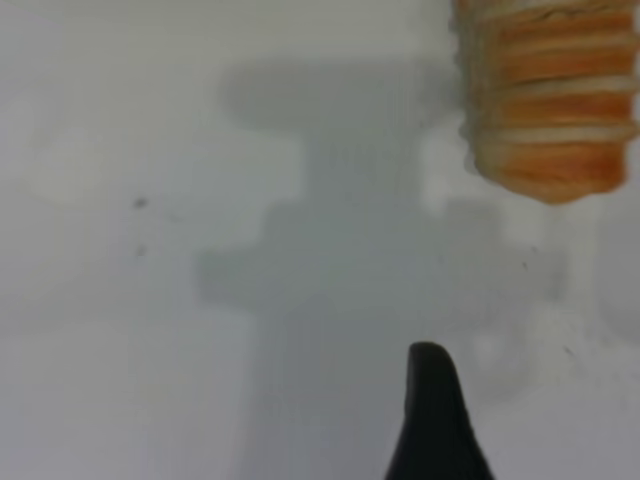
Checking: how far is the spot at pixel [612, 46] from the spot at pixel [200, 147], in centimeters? 16.7 cm
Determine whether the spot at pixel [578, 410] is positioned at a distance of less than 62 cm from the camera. yep
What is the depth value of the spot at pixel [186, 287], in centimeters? Maybe 27.5 cm.
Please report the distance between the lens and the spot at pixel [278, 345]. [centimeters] About 27.7 cm from the camera.
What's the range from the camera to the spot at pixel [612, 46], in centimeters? 22.3 cm from the camera.
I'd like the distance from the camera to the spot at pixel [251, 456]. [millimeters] 284 mm from the camera.
